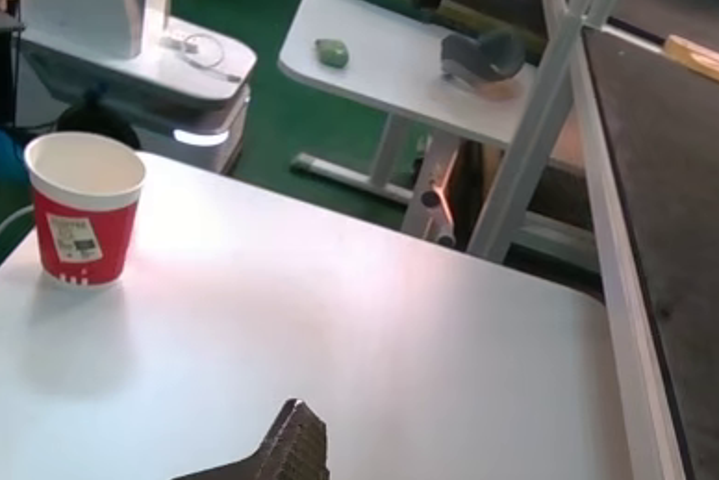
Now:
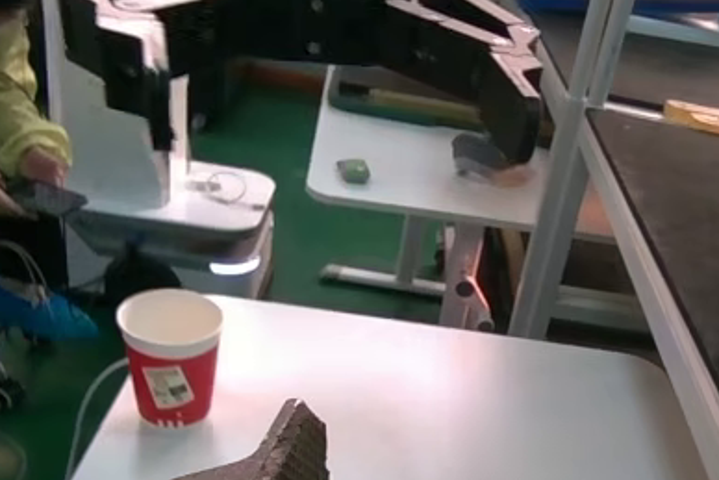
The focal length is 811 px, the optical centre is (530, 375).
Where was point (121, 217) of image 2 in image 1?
[83, 62]
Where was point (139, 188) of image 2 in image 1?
[109, 35]
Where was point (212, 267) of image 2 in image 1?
[176, 134]
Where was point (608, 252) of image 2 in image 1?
[580, 185]
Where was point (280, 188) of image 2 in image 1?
[261, 62]
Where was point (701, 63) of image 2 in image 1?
[713, 7]
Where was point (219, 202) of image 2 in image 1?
[193, 66]
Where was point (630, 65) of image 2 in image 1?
out of view
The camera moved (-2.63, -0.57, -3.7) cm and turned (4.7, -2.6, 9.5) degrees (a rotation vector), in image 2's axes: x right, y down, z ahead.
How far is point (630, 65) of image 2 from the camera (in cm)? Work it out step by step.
Match in image 1: out of view, so can't triangulate
Estimated depth ≈ 135.2 cm
